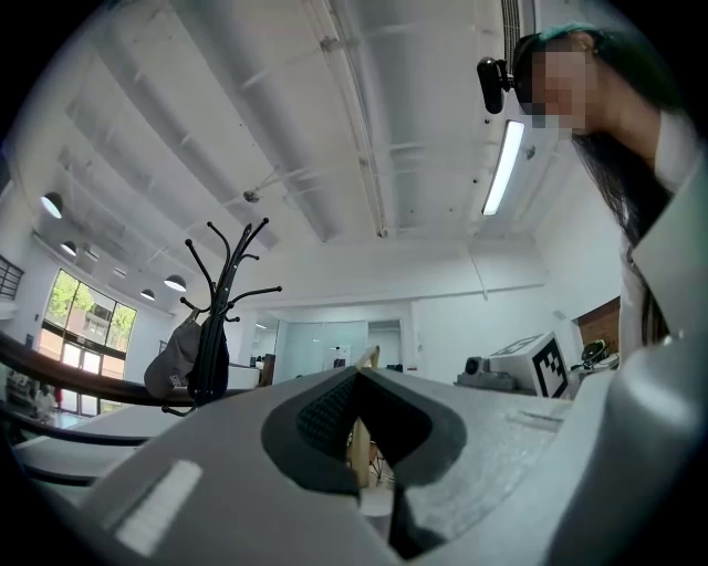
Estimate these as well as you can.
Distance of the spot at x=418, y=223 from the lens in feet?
9.4 ft
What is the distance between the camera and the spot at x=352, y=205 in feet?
8.7 ft
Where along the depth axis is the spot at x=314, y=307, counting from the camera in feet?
9.8 ft
